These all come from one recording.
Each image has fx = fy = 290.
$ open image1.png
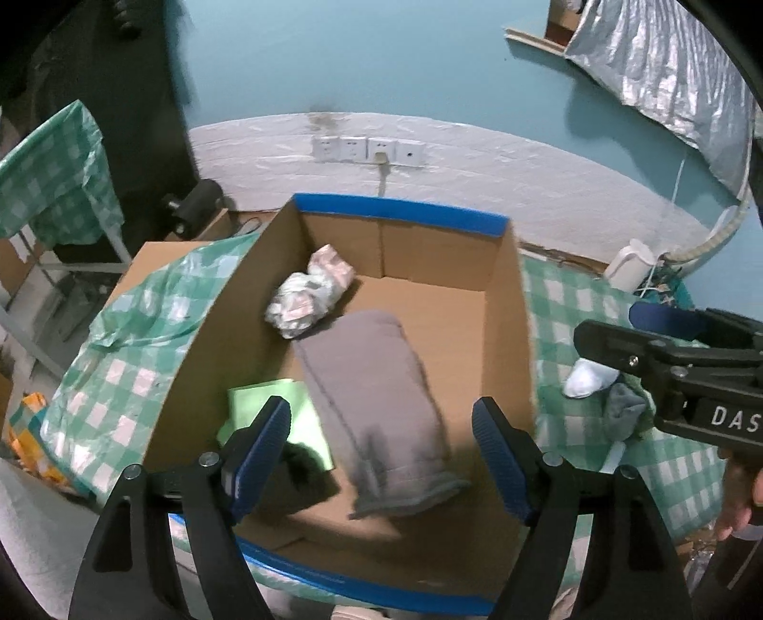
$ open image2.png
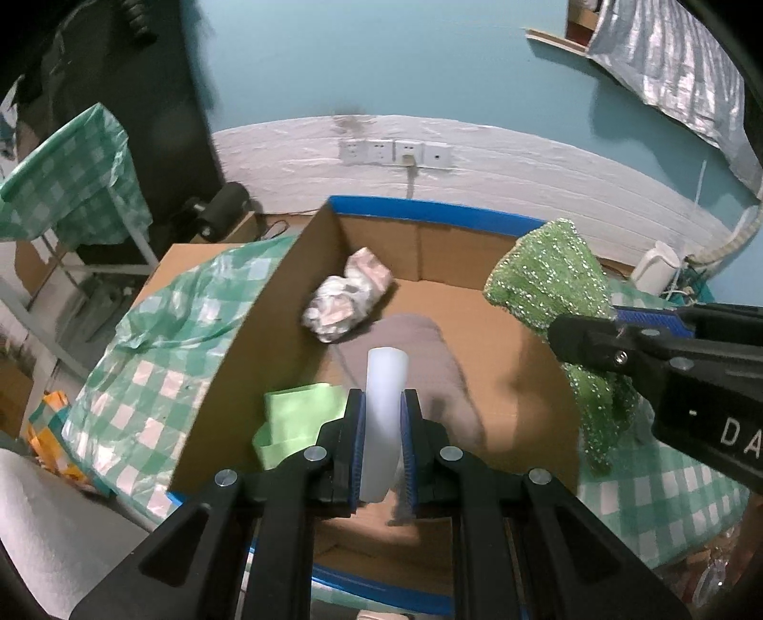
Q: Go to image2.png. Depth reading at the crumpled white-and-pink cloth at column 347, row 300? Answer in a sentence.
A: The depth of the crumpled white-and-pink cloth at column 347, row 300 is 26.9 cm.
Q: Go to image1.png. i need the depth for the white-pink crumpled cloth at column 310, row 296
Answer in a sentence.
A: The z-distance from the camera to the white-pink crumpled cloth at column 310, row 296 is 27.2 cm.
